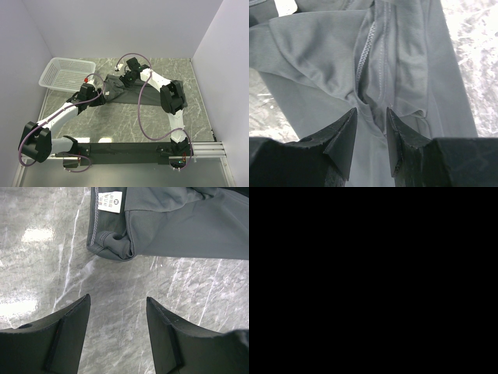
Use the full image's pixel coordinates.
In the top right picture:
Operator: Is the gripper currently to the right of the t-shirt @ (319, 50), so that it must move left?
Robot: yes
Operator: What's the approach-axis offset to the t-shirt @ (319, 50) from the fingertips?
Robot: Something like 0.059 m.
